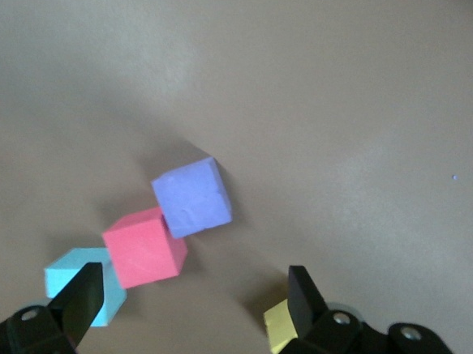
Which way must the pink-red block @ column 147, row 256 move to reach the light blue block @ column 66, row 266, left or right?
left
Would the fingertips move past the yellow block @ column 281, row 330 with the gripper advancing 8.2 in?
yes
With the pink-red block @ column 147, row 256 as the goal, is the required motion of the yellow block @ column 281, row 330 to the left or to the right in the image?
left
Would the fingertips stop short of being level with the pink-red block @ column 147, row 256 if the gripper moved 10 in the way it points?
no
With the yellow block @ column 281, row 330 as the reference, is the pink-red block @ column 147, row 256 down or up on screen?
up
